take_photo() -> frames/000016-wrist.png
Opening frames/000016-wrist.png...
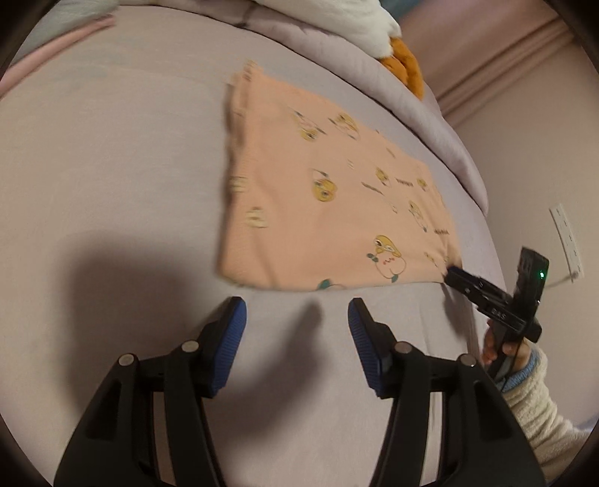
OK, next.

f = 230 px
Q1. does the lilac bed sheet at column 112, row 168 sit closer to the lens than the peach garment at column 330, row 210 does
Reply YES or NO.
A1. YES.

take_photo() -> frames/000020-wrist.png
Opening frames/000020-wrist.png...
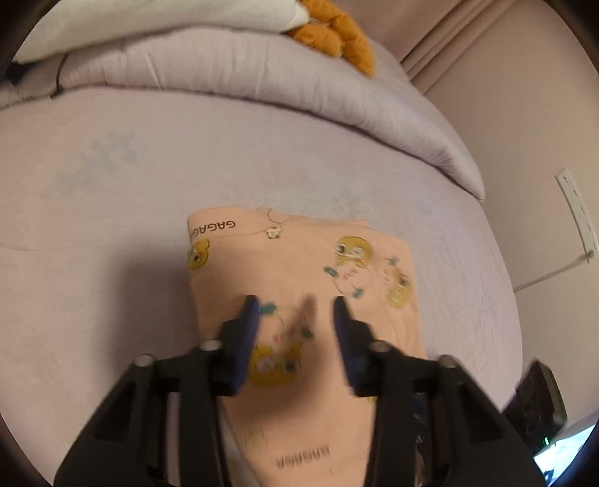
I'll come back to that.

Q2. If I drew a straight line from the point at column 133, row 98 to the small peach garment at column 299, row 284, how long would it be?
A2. Taking depth into account, the point at column 133, row 98 and the small peach garment at column 299, row 284 are 26.3 cm apart.

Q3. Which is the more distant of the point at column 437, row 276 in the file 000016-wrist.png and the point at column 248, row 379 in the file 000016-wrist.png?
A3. Looking at the point at column 437, row 276 in the file 000016-wrist.png and the point at column 248, row 379 in the file 000016-wrist.png, the one further back is the point at column 437, row 276 in the file 000016-wrist.png.

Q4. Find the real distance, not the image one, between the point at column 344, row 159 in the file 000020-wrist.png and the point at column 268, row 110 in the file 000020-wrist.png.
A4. The straight-line distance between the point at column 344, row 159 in the file 000020-wrist.png and the point at column 268, row 110 in the file 000020-wrist.png is 11.4 cm.

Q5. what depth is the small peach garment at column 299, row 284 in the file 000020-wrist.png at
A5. Relative to the camera, the small peach garment at column 299, row 284 in the file 000020-wrist.png sits at a depth of 14.4 cm.

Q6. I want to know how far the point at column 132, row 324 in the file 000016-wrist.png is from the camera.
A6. From the lens, the point at column 132, row 324 in the file 000016-wrist.png is about 8.2 cm away.

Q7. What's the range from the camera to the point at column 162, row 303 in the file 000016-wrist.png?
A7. Along the camera's viewing axis, the point at column 162, row 303 in the file 000016-wrist.png is 9.5 cm out.

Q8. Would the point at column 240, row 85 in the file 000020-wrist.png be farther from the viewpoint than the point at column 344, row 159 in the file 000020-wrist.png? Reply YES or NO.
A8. NO.

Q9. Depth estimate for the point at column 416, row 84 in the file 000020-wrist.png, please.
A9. The point at column 416, row 84 in the file 000020-wrist.png has a depth from the camera of 98.7 cm.

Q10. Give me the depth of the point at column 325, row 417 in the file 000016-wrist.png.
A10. Measured from the camera, the point at column 325, row 417 in the file 000016-wrist.png is 11.3 cm away.

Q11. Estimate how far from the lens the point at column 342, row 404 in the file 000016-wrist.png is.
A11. The point at column 342, row 404 in the file 000016-wrist.png lies at roughly 12.3 cm from the camera.

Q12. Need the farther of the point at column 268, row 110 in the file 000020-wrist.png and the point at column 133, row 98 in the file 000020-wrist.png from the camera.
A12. Of the point at column 268, row 110 in the file 000020-wrist.png and the point at column 133, row 98 in the file 000020-wrist.png, the one with the larger depth is the point at column 268, row 110 in the file 000020-wrist.png.

